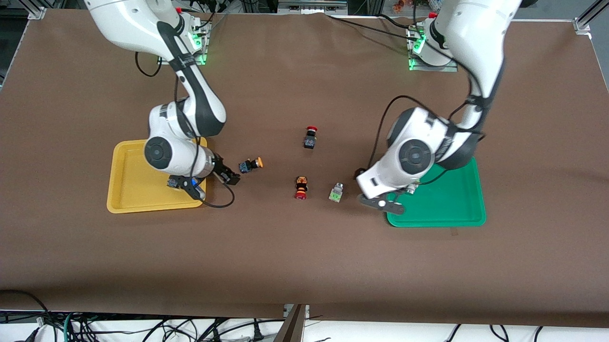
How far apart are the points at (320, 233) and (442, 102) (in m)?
0.69
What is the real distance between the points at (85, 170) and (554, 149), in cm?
170.1
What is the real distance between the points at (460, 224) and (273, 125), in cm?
73.5
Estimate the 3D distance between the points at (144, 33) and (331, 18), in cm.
87.8
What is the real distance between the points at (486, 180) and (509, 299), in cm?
38.8
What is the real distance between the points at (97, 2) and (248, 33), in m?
0.78
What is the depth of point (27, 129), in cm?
116.5
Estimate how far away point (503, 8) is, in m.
0.57
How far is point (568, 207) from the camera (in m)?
1.07
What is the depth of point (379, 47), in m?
1.28
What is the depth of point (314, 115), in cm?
118.2
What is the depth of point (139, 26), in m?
0.62
